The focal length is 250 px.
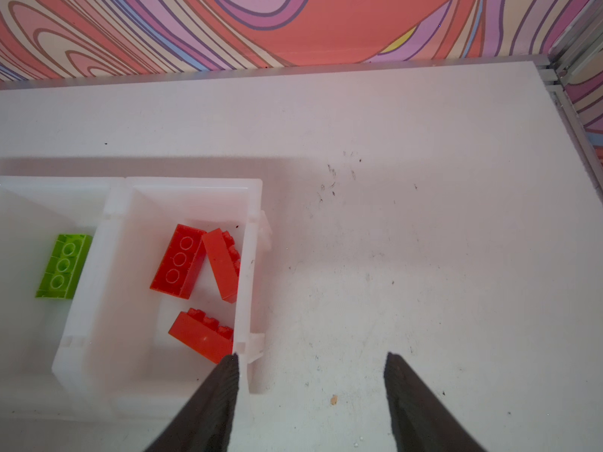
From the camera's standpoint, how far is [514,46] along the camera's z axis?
1.227 feet

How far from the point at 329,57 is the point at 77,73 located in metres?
0.397

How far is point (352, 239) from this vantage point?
0.913 feet

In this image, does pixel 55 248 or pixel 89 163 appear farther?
pixel 89 163

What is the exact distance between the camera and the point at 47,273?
0.267 metres

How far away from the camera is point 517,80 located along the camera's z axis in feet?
1.127

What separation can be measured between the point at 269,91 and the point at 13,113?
0.365 meters

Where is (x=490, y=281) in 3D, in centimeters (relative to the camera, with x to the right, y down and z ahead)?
(19.4, 5.3, 25.5)

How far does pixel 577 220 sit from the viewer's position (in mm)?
271

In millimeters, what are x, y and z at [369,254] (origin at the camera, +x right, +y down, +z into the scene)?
(73, 28, 271)

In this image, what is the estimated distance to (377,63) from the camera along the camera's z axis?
0.390 metres

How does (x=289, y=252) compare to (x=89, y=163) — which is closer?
(x=289, y=252)

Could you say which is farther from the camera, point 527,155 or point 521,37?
point 521,37

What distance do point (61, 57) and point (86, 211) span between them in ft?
0.961

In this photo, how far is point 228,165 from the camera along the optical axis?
1.054ft

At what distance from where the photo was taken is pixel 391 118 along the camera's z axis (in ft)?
1.094

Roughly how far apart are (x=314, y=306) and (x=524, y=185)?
27.8 centimetres

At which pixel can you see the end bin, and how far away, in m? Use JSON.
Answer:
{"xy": [191, 184], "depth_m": 0.220}
